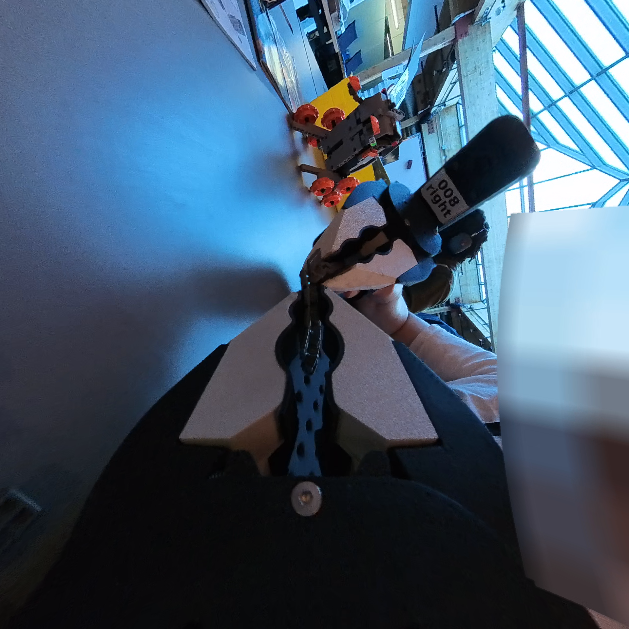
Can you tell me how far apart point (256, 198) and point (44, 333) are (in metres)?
0.192

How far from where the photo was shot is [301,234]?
1.110 ft

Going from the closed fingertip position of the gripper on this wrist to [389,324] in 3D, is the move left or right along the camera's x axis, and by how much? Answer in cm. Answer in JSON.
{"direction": "right", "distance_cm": 11.7}

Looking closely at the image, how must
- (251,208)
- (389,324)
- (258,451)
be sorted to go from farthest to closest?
(389,324), (251,208), (258,451)

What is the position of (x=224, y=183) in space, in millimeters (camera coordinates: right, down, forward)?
(-64, -93, 189)

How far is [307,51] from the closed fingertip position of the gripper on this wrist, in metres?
1.004

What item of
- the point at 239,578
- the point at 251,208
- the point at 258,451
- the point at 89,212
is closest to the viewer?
the point at 239,578

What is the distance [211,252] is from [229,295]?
0.028m

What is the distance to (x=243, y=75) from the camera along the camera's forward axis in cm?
26.1

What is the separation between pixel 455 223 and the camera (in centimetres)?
40.8

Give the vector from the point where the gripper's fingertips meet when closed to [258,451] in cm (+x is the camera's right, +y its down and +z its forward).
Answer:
(-1.4, 5.1, -8.3)

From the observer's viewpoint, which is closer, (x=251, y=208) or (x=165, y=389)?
(x=165, y=389)

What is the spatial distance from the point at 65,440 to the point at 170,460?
4.3 centimetres

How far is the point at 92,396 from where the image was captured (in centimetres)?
8.5

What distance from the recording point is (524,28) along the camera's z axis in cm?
466.1

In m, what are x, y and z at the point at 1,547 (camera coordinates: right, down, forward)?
(-0.068, 0.050, 0.057)

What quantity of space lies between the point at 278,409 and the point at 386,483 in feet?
0.103

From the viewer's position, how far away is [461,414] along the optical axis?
0.228 feet

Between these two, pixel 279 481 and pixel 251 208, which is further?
pixel 251 208

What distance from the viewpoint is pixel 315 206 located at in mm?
449

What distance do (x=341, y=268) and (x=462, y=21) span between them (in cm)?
761.3

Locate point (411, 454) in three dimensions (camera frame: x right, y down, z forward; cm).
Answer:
(2.2, 3.2, 6.1)

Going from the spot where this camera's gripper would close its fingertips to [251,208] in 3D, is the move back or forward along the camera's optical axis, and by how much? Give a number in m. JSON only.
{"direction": "forward", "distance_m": 0.066}

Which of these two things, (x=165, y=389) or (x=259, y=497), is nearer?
(x=259, y=497)

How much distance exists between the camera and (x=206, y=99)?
189 millimetres

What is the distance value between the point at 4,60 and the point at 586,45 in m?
8.020

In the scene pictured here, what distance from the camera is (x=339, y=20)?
238.4cm
